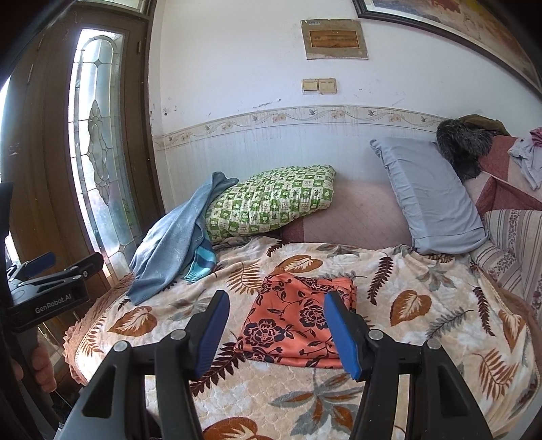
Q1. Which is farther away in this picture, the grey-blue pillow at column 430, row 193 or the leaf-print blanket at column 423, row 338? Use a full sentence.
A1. Comparing the leaf-print blanket at column 423, row 338 and the grey-blue pillow at column 430, row 193, the more distant object is the grey-blue pillow.

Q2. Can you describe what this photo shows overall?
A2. A bed with a leaf-patterned cover stands against a pale wall, with pillows and cloths on it and a folded orange-red floral fabric in the middle. A tall stained-glass panel in a dark wooden frame is on the left. Black gripper fingers reach in from the bottom of the view.

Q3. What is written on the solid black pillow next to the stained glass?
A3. There is no solid black pillow there; the pillow nearest the stained glass is green and white with a checked pattern.

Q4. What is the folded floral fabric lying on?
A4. A bed with a patterned cover

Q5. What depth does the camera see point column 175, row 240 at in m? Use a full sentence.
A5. Point column 175, row 240 sits 0.700 m from the camera.

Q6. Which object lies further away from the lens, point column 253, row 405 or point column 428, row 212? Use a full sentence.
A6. Between point column 253, row 405 and point column 428, row 212, the more distant from the lens is point column 428, row 212.

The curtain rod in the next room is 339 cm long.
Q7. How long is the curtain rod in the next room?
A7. 339 cm

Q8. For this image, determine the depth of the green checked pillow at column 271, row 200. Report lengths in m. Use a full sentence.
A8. The camera sees the green checked pillow at column 271, row 200 at a depth of 0.759 m.

